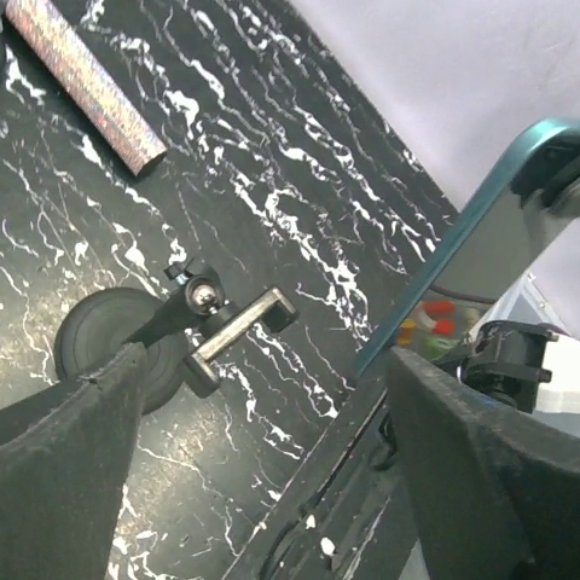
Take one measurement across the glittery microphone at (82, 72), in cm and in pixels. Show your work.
Physical size ≈ 4.0 cm
Edge pixels: (64, 88), (97, 60)
Size in pixels = √((97 − 64)² + (88 − 60)²) = 43 px
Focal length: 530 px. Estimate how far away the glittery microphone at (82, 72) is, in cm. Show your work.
Distance from the camera = focal length × physical size / size in pixels = 530 × 4.0 / 43 = 49.3 cm
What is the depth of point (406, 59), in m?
0.69
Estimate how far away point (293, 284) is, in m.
0.56
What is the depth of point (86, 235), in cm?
46.6
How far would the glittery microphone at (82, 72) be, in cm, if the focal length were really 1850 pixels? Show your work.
Distance from the camera = focal length × physical size / size in pixels = 1850 × 4.0 / 43 = 172.1 cm
